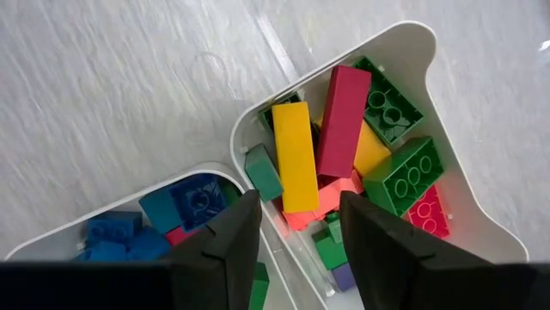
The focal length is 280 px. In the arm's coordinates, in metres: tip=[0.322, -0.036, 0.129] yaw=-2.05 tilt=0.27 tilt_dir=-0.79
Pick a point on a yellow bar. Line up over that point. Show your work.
Yellow bar: pixel (294, 156)
Where the gripper would land: (280, 169)
Offset right in the picture ~ 0.010 m
Offset up in the picture ~ 0.010 m
Picture right, in the arm's axes = (cos(yaw), sin(yaw)) = (cos(-2.05), sin(-2.05)) = (-0.461, -0.887)
Picture up, in the arm's axes = (-sin(yaw), cos(yaw)) = (0.887, -0.461)
Move = offset right * picture right + offset up * picture up = 0.010 * (-0.461, -0.887) + 0.010 * (0.887, -0.461) = (0.004, -0.013) m
Target = tip + move = (0.322, -0.036) + (0.004, -0.013) = (0.326, -0.049) m
Length of the move = sqrt(0.004**2 + (-0.013)**2) = 0.014 m
Lined up before the move (within 0.02 m)? 0.014 < 0.02, so yes
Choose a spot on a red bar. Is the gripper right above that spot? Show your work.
Red bar: pixel (342, 119)
Where the gripper would land: (280, 169)
Offset right in the picture ~ 0.043 m
Offset up in the picture ~ 0.036 m
Picture right, in the arm's axes = (cos(yaw), sin(yaw)) = (cos(-2.05), sin(-2.05)) = (-0.461, -0.887)
Picture up, in the arm's axes = (-sin(yaw), cos(yaw)) = (0.887, -0.461)
Move = offset right * picture right + offset up * picture up = 0.043 * (-0.461, -0.887) + 0.036 * (0.887, -0.461) = (0.012, -0.055) m
Target = tip + move = (0.322, -0.036) + (0.012, -0.055) = (0.334, -0.091) m
Length of the move = sqrt(0.012**2 + (-0.055)**2) = 0.056 m
Lined up (within 0.02 m)? 0.056 >= 0.02, so no
